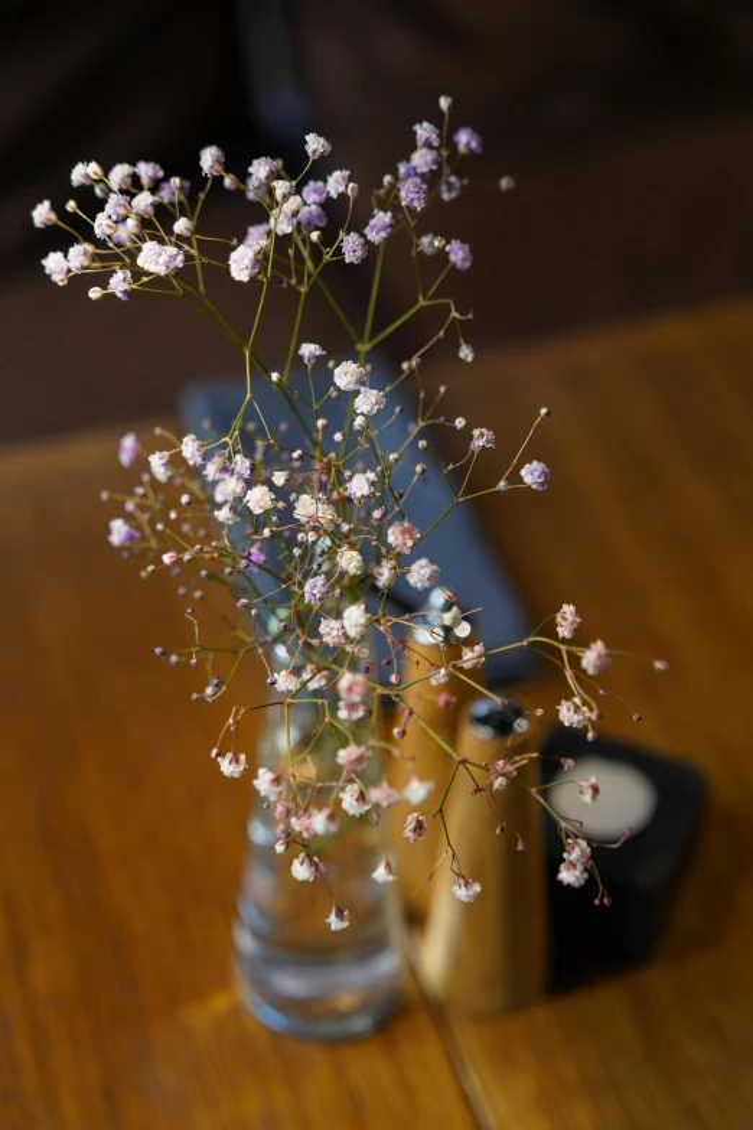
What is the Euclidean distance between the blue object on table seen at 419,505 and the clear glass vase seen at 297,912? Report lengths in millimetres. Tell me briefly.
About 331 mm apart.
Is the blue object on table less than 600 mm away from where the picture was taken? (yes/no)
no
the clear glass vase further than 1000 mm from cam
(yes/no)
no
If you measured from the camera, would pixel 638,414 or pixel 659,951 be closer? Tell me briefly.
Pixel 659,951 is in front.
Tell me if the glass vase base is nearer to the camera than 2000 mm. (yes/no)
yes
From the camera's viewpoint, is pixel 215,852 closer in than pixel 520,388? (yes/no)
yes
